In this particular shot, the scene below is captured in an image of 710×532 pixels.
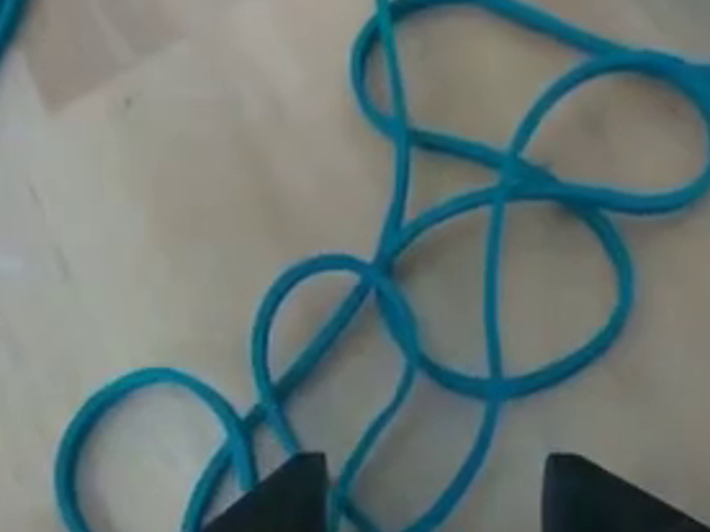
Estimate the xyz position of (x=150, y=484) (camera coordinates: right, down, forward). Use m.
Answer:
(-0.030, 0.032, 0.121)

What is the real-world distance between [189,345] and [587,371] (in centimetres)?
6.0

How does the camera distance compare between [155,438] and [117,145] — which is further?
[117,145]

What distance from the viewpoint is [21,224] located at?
0.475ft

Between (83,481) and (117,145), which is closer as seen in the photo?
(83,481)

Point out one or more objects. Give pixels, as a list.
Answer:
- blue strand [369,528]

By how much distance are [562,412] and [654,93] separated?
52mm

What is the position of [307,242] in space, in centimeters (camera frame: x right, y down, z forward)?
(-0.7, -0.3, 13.1)

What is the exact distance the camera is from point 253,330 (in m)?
0.126

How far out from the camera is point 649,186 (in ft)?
0.403

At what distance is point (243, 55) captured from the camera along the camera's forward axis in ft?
0.487

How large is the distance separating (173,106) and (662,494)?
0.101m

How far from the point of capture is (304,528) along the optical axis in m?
0.081

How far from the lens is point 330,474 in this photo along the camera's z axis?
4.53 inches

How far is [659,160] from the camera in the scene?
124 mm

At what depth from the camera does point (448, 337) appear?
120 millimetres
